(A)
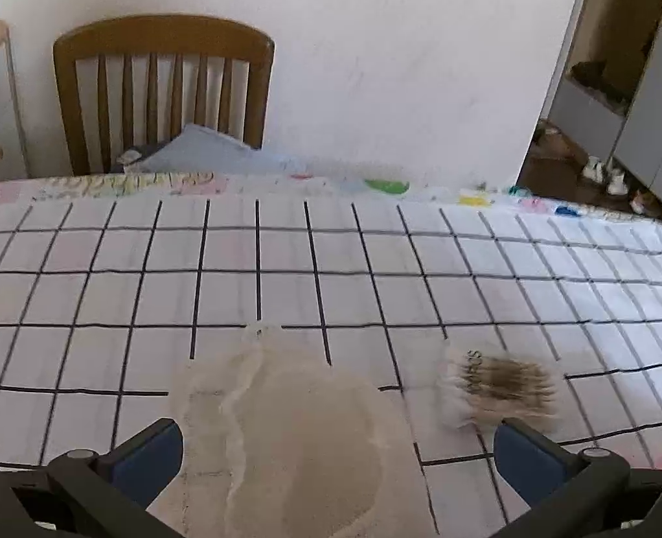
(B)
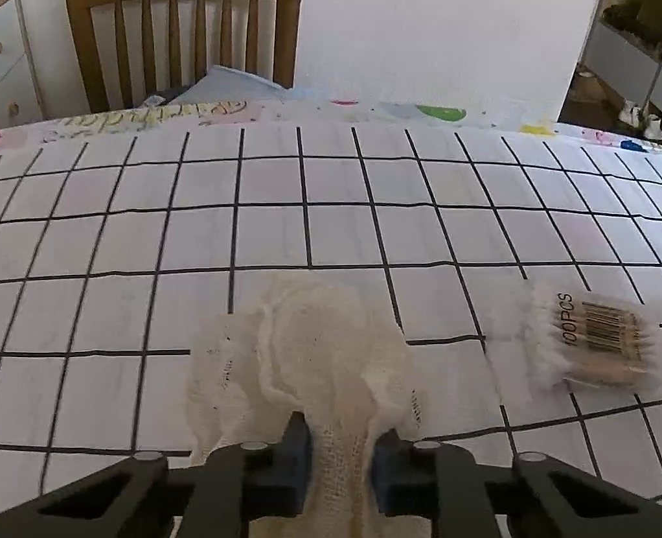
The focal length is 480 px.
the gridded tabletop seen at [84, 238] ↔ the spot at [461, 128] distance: 27 cm
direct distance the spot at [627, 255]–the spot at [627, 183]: 9 cm
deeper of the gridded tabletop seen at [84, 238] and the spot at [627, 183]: the spot at [627, 183]
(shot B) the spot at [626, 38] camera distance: 211 cm
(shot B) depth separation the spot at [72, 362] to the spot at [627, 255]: 8 cm
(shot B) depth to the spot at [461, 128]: 35 cm
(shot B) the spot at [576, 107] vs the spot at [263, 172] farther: the spot at [576, 107]
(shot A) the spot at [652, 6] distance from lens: 200 cm
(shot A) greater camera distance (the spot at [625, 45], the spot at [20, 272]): the spot at [625, 45]
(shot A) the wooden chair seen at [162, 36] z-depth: 80 cm
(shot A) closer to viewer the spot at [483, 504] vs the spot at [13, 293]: the spot at [483, 504]
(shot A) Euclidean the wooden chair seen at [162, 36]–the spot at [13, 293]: 71 cm
